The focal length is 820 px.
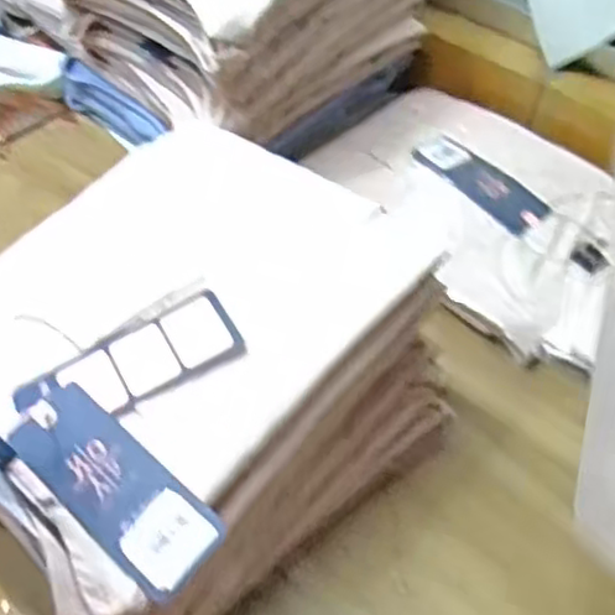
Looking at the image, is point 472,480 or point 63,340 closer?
point 63,340

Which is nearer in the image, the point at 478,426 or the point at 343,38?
the point at 478,426

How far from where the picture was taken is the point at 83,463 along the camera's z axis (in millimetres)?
396

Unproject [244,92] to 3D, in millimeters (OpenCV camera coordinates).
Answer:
(-48, -163, 609)

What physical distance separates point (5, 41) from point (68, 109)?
0.124 m

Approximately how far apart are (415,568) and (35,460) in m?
0.236

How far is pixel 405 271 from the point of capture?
1.525 feet

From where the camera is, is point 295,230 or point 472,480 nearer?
point 295,230

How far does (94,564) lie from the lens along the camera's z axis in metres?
0.375

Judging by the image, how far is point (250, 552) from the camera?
435 millimetres

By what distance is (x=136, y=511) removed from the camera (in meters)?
0.381

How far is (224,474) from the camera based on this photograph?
0.394m

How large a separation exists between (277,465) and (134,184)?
0.655 feet

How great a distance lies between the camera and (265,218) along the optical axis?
1.592 ft

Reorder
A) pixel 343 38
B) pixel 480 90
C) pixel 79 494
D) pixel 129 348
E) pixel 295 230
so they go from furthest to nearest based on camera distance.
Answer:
pixel 480 90 > pixel 343 38 > pixel 295 230 > pixel 129 348 > pixel 79 494

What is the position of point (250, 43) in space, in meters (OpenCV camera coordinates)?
(-0.041, -0.188, 0.572)

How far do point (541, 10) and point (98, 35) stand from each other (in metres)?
0.398

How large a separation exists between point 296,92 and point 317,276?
0.282 m

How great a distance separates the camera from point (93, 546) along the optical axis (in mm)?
378

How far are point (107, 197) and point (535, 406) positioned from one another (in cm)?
31.8

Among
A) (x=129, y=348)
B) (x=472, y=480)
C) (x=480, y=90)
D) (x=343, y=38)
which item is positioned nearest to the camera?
(x=129, y=348)

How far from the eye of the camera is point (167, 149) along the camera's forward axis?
0.527 metres

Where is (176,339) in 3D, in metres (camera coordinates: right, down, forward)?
(-0.070, 0.017, 0.432)
